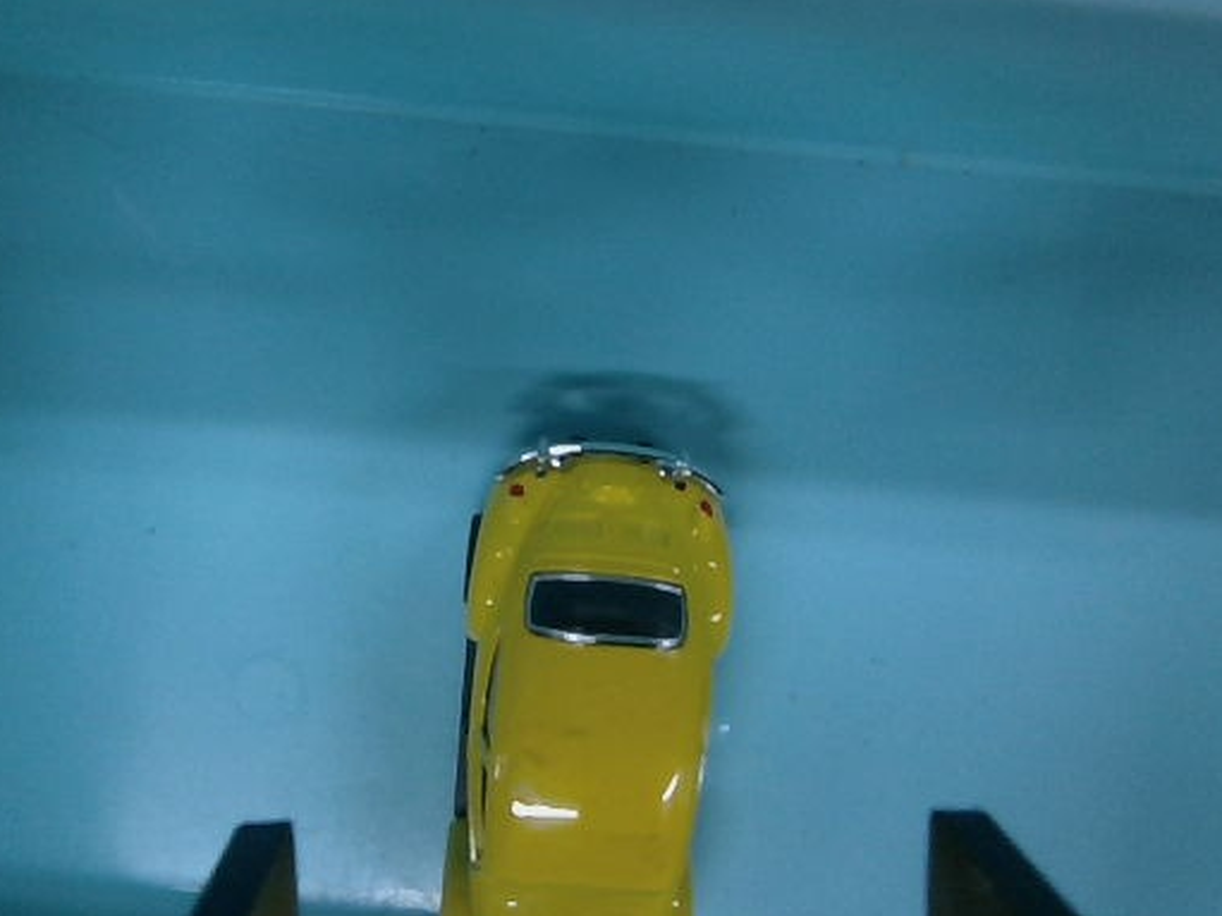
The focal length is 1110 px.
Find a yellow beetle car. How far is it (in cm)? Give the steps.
Position in the image: (589, 747)
Edges: (462, 714), (707, 732)
Span in pixels = sqrt((707 - 462)^2 + (732 - 714)^2) = 246 px
Physical span: about 4.2 cm
Depth = focal length * physical span / span in pixels = 1110 * 4.2 / 246 = 19.0 cm
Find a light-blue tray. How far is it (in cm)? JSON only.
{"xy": [187, 591], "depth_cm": 21.5}
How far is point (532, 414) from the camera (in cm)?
20.6
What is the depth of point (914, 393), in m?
0.20
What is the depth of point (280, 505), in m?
0.21
